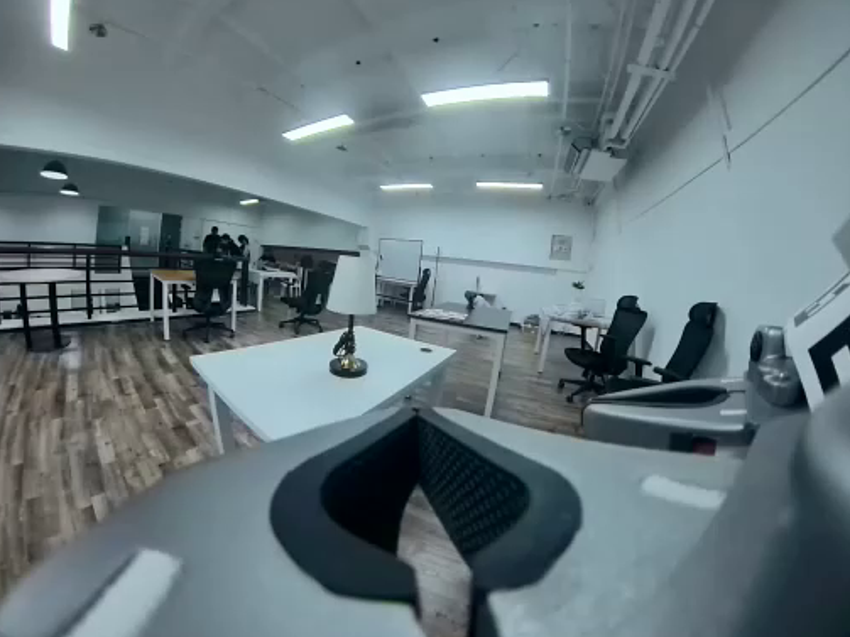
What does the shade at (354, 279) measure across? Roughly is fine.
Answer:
roughly 13 centimetres
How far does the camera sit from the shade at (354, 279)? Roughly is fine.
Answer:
roughly 75 centimetres
